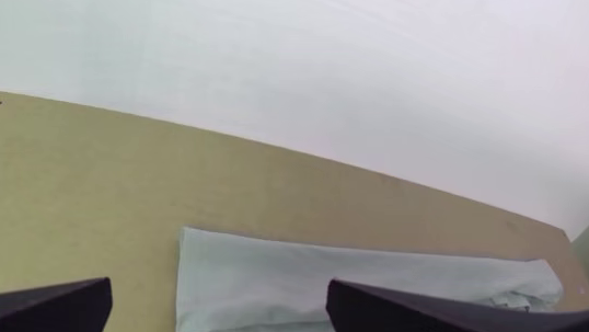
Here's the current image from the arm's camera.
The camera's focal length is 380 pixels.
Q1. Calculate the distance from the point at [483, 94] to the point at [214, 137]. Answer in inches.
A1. 17 in

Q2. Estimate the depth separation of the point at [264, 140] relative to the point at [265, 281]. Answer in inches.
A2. 7 in

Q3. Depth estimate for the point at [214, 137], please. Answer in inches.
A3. 19 in

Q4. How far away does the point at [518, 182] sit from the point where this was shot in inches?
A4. 28 in

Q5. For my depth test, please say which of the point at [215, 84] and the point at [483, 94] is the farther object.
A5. the point at [483, 94]

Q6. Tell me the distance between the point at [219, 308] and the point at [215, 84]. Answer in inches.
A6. 11 in

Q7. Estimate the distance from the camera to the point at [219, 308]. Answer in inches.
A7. 13 in

